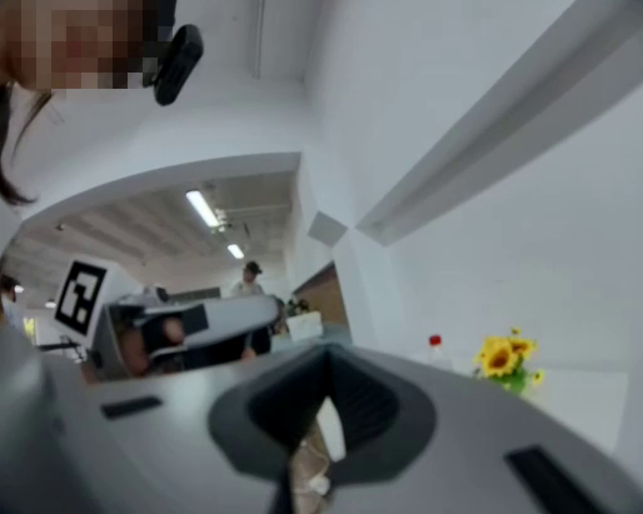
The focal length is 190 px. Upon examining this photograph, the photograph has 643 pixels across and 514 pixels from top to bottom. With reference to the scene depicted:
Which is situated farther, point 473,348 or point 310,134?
point 310,134

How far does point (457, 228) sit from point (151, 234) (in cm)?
611.0

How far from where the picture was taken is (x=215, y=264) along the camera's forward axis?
6.133 metres

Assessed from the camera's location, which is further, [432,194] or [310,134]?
[310,134]

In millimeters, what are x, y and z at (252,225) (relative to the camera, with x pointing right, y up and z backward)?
(-1635, 735, -4263)

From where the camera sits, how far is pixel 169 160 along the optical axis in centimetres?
96.6

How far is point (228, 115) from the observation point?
115.0cm

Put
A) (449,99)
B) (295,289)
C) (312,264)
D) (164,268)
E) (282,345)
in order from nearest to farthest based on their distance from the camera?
(449,99), (282,345), (312,264), (295,289), (164,268)

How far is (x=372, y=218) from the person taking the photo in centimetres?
96.2

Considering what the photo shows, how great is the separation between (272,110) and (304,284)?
2918 millimetres

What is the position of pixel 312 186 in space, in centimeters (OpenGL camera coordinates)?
(-5.6, 41.5, -107.5)

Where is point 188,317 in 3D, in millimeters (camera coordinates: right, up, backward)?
(-85, -38, -103)

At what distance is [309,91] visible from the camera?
4.342 feet

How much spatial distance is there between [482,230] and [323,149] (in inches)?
41.22

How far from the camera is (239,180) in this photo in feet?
9.039

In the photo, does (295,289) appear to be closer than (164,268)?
Yes

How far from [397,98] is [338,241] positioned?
883 millimetres

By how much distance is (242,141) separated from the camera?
1.118 m

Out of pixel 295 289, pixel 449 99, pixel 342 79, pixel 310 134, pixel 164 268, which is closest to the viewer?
pixel 449 99

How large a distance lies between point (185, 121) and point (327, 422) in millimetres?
1920

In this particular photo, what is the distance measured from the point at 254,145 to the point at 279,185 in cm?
209.6

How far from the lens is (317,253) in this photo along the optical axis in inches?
87.96

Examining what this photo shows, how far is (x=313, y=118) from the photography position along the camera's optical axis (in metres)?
1.326
